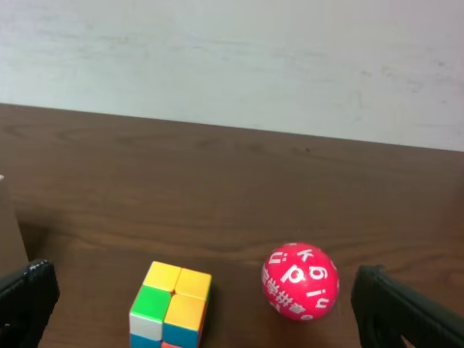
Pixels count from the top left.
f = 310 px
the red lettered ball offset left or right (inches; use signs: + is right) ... 3.0
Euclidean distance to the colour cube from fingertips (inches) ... 5.3
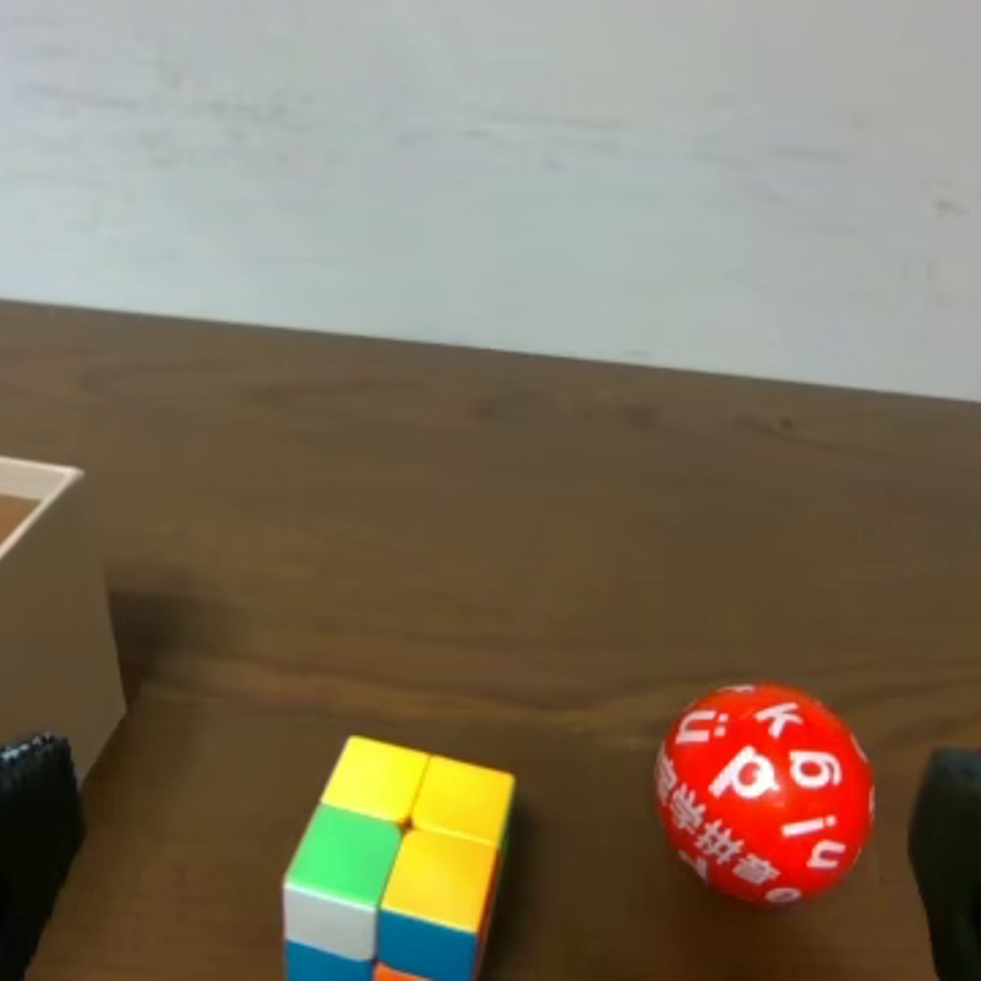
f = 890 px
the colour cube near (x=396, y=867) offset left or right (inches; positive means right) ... -0.8
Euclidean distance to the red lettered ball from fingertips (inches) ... 6.8
